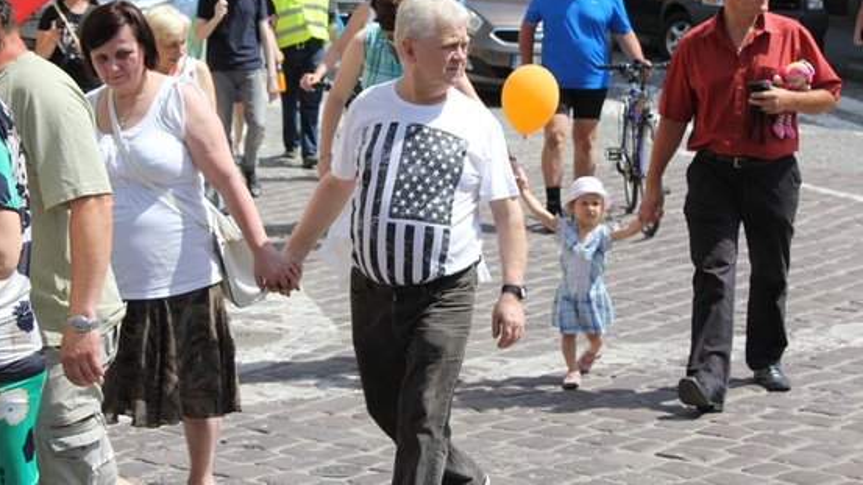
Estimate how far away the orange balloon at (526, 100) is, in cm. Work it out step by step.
Endpoints: (530, 63), (530, 134)
Real span: about 27.8 cm
Span in pixels = 134 - 63 = 71 px
Focal length: about 1750 px
Depth = focal length * real span / span in pixels = 1750 * 27.8 / 71 = 685.2 cm
